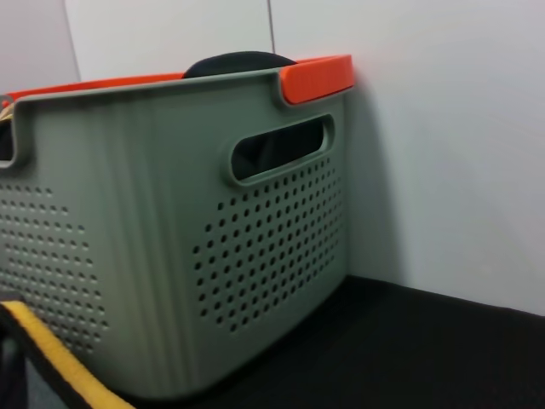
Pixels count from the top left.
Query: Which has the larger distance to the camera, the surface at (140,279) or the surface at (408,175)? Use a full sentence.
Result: Of the surface at (140,279) and the surface at (408,175), the more distant from the viewpoint is the surface at (408,175).
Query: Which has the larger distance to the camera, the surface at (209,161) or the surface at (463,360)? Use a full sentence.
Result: Of the surface at (209,161) and the surface at (463,360), the more distant from the viewpoint is the surface at (463,360).
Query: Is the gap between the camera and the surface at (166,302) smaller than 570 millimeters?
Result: yes
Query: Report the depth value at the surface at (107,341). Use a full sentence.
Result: Seen from the camera, the surface at (107,341) lies at a depth of 307 millimeters.
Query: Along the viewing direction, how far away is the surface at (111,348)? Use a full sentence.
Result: The surface at (111,348) sits 308 millimeters from the camera.
